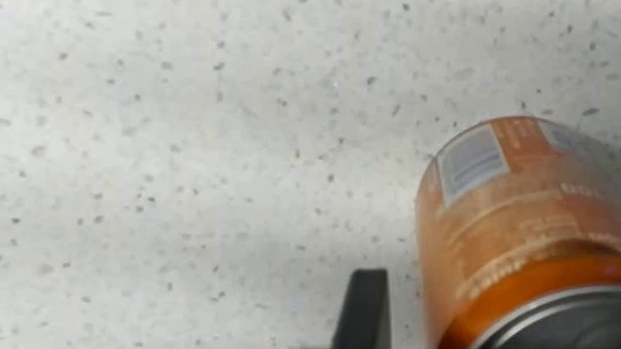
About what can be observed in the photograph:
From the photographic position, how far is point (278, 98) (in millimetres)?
226

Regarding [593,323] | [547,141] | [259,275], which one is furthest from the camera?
[259,275]

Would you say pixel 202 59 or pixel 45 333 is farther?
pixel 45 333

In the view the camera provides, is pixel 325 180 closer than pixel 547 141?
No

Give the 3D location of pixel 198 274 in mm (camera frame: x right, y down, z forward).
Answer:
(-33, 30, 246)

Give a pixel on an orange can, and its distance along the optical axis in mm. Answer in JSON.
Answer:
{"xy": [544, 207], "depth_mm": 153}

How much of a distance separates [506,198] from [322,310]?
9.9cm

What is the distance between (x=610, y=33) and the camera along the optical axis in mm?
210

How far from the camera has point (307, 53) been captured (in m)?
0.221

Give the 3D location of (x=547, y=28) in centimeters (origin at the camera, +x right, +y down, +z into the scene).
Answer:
(6.5, -4.1, 21.1)

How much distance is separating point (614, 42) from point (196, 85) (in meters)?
0.117

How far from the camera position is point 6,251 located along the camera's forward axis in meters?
0.249

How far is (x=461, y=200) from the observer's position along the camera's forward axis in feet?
0.585

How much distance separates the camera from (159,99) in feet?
0.752

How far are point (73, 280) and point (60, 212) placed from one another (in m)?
0.022

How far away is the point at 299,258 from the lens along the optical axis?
0.793ft

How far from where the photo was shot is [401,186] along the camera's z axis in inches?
9.09
